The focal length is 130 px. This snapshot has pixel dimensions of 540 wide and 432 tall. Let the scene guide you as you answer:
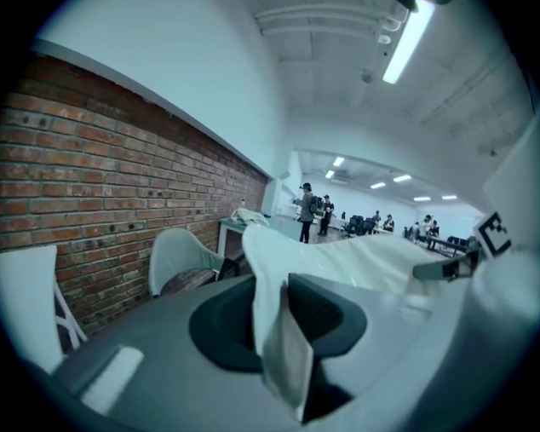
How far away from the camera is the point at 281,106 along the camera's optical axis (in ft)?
5.643

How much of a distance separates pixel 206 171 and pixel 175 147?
329 millimetres

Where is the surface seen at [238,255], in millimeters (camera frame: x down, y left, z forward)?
(587, 477, 1849)

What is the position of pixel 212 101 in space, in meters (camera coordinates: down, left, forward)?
(-0.734, 0.375, 0.620)

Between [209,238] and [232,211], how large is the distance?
42.7 centimetres

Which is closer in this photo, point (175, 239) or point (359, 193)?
point (175, 239)

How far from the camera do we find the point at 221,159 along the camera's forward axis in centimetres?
107.0

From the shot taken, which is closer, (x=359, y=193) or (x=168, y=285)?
(x=168, y=285)

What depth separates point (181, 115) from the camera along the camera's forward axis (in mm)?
517

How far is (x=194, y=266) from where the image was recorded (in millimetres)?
733

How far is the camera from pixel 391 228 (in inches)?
165.23

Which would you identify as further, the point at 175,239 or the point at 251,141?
the point at 251,141

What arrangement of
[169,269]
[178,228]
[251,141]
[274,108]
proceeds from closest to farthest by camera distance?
[169,269] → [178,228] → [251,141] → [274,108]

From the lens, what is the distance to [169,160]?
0.619 meters

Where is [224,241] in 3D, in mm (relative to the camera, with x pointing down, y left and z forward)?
(272, 482, 1307)

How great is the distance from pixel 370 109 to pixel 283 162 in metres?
2.173

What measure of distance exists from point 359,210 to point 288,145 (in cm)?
487.6

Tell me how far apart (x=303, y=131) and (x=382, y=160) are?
1584 mm

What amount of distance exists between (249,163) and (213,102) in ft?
2.726

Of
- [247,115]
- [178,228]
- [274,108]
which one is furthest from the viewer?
[274,108]

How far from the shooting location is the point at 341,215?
212.05 inches

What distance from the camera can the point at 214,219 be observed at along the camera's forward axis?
1182 millimetres

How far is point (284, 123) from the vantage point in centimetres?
210.5
